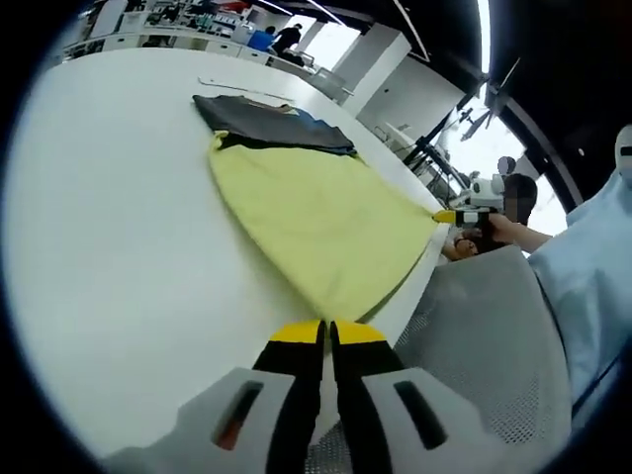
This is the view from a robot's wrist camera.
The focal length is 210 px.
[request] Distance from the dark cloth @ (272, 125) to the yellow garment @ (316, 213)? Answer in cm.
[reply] approx. 19.7 cm
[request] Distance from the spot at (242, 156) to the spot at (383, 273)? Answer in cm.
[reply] approx. 20.1 cm
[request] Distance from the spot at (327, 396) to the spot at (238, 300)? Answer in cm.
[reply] approx. 9.4 cm
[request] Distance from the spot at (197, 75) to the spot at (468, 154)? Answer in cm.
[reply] approx. 418.5 cm
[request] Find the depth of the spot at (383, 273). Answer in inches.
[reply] approx. 8.2 in
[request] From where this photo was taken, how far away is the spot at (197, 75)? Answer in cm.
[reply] approx. 33.4 cm
